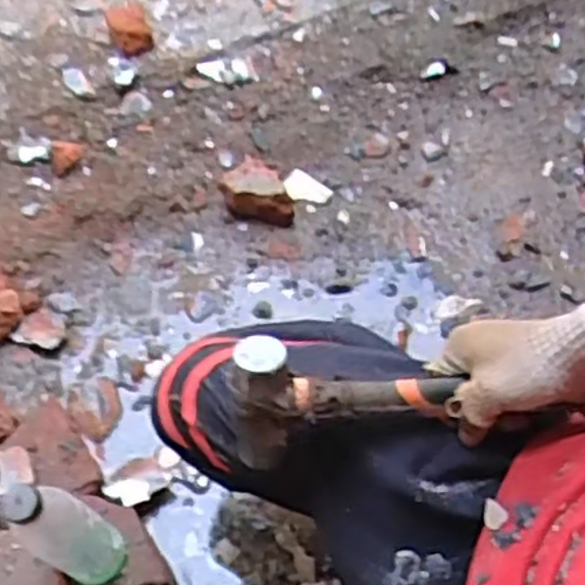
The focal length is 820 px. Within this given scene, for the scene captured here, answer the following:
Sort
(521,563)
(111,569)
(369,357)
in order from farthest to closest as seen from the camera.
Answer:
(111,569) > (369,357) > (521,563)

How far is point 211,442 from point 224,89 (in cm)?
60.2

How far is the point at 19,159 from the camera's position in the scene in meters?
1.07

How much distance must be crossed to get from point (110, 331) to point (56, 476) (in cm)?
19.1

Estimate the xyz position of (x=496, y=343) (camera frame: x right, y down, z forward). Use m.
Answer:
(0.140, 0.035, 0.559)

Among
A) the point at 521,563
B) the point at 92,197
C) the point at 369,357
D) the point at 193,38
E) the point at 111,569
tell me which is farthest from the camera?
the point at 193,38

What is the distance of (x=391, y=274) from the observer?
990 millimetres

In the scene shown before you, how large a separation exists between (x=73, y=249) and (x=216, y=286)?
0.619 ft

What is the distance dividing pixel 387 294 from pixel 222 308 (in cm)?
19.7

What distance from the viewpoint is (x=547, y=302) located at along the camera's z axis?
959 mm

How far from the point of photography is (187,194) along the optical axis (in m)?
1.05

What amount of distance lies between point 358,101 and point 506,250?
29.5 cm

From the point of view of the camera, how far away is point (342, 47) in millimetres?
1152

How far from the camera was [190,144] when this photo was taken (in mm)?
1084

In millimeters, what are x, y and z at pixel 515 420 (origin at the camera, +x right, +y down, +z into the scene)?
(160, 91, 583)

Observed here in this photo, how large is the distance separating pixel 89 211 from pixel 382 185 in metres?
0.37

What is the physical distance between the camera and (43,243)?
3.346 feet

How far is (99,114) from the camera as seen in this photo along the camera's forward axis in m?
1.10

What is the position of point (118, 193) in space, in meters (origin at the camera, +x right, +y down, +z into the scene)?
(-0.219, -0.125, 1.046)

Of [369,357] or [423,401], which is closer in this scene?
[423,401]

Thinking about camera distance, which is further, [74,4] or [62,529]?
[74,4]

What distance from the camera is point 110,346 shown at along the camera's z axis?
3.113 ft
